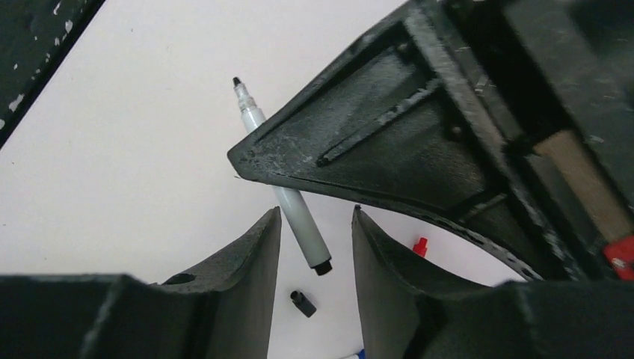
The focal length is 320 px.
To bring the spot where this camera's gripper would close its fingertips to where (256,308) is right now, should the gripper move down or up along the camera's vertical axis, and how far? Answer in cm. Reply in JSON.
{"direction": "down", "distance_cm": 1.8}

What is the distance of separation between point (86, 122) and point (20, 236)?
0.082 metres

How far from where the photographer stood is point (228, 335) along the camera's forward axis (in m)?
0.062

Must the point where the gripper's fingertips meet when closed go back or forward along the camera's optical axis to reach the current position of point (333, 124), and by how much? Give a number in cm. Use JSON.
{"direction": "back", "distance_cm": 3.9}

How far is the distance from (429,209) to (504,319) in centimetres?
7.1

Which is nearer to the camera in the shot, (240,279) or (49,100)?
(240,279)

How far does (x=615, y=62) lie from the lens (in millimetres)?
77

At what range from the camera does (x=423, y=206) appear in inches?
4.11

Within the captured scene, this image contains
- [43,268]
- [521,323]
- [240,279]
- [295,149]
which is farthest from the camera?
[43,268]

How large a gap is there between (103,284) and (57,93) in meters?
0.210

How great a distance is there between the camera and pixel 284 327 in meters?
0.326

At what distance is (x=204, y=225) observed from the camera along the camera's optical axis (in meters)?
0.254

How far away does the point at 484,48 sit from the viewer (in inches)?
3.29

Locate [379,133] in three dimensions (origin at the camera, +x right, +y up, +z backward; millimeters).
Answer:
(20, 15, -106)

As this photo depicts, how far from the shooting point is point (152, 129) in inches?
8.56

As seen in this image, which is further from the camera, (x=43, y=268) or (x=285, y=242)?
(x=285, y=242)

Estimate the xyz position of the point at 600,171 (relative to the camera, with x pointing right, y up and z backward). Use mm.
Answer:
(66, 2, -75)

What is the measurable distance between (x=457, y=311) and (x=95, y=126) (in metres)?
0.230

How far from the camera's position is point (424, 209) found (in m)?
0.103

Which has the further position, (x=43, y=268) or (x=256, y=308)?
(x=43, y=268)

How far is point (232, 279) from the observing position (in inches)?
2.91

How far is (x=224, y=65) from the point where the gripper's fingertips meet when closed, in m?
0.143

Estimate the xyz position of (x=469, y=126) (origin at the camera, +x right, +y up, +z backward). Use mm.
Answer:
(41, 15, -89)

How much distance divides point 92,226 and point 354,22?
9.96 inches

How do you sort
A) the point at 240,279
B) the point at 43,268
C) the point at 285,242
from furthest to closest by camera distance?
the point at 285,242 → the point at 43,268 → the point at 240,279

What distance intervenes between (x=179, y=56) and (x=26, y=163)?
0.111 metres

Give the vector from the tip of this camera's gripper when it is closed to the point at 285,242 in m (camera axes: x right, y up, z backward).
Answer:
(-0.030, -0.041, -0.149)
